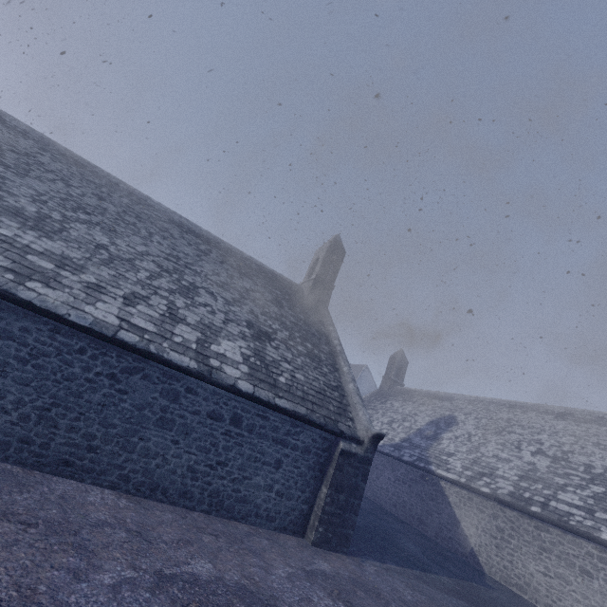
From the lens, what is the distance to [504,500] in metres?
12.9

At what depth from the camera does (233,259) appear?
14.1 meters

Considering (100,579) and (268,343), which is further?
(268,343)

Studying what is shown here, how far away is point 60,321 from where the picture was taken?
6.39 m

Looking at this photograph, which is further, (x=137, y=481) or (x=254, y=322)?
(x=254, y=322)

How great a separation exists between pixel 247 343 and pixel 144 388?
3.24 meters

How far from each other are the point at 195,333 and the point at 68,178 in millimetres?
8117

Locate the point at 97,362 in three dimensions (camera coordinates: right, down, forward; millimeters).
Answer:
(-4556, 1309, 6703)

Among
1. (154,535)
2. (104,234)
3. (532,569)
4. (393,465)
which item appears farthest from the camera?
(393,465)

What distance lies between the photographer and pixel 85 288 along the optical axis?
24.2ft

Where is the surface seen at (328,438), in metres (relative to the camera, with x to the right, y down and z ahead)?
(0.74, 3.98, 8.94)

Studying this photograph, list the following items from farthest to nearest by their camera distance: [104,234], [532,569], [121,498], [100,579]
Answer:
1. [532,569]
2. [104,234]
3. [121,498]
4. [100,579]

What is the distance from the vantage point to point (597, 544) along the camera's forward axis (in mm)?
10312

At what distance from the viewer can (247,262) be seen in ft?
48.6

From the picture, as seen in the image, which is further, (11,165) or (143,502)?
(11,165)

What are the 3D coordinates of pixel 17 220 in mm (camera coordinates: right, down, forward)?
(-7306, -2120, 7754)

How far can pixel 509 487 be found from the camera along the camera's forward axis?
1354 cm

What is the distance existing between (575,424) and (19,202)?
2598 centimetres

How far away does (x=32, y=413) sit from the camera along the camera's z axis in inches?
240

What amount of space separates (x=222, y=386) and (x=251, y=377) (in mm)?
999

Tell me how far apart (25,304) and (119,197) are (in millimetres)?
7704

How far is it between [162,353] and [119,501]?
3041 millimetres

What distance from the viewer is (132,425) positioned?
22.4 feet
